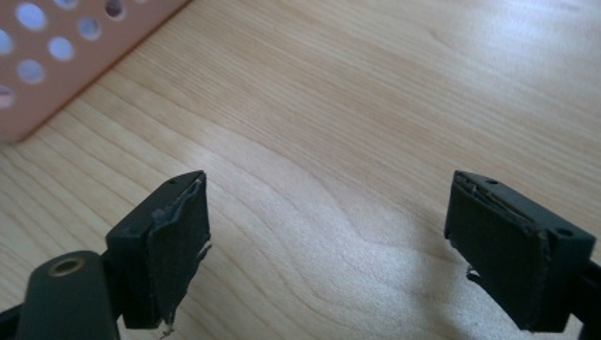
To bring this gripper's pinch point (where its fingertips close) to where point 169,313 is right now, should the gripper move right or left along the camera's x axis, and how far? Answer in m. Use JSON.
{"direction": "left", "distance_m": 0.038}

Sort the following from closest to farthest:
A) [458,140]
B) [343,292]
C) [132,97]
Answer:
[343,292] < [458,140] < [132,97]

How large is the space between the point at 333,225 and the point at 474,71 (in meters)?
0.098

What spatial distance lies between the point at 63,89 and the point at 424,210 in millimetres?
165

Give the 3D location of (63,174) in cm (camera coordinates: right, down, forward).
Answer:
(-10.0, 0.2, 12.9)

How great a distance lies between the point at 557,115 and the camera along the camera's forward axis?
5.03 inches

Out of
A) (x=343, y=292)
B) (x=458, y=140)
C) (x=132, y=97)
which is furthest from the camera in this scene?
(x=132, y=97)

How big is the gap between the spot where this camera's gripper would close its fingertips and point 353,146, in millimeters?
26

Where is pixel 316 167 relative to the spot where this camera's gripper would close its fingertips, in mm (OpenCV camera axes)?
(-2, -7, 12)

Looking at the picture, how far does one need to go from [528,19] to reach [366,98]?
9.7cm

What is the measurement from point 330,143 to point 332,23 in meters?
0.073

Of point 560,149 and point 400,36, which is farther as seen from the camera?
point 400,36

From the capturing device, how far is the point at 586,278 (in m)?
0.058

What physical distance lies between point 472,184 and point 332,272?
0.174 ft

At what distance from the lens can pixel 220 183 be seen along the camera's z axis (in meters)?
0.123

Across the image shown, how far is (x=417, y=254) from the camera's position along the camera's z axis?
107mm

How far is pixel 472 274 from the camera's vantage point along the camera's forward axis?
0.102 metres

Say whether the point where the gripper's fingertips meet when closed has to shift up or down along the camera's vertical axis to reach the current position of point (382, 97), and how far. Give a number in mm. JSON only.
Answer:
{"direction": "up", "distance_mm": 39}

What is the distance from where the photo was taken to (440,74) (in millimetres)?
141

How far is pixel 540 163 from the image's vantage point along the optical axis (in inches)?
4.68

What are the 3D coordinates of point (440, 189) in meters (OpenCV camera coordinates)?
(0.053, 0.007, 0.117)

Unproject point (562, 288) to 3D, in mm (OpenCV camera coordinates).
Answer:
(52, 23, 60)

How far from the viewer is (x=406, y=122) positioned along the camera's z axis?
5.15 inches

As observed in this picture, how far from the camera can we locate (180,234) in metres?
0.075

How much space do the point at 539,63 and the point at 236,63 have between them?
0.142 metres

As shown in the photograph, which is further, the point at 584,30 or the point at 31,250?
the point at 584,30

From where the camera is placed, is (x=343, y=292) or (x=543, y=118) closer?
(x=343, y=292)
